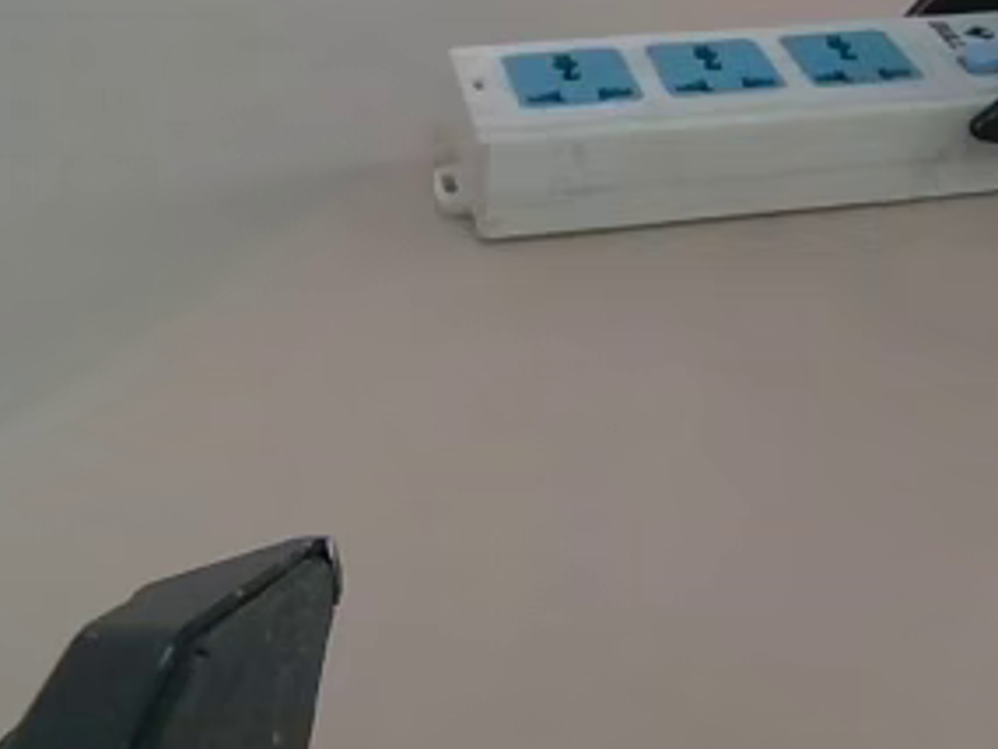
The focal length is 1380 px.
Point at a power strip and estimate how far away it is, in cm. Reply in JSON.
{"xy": [625, 131], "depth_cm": 36.3}
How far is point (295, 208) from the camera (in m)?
0.39
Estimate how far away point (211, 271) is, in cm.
36.5
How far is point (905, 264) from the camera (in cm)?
38.3
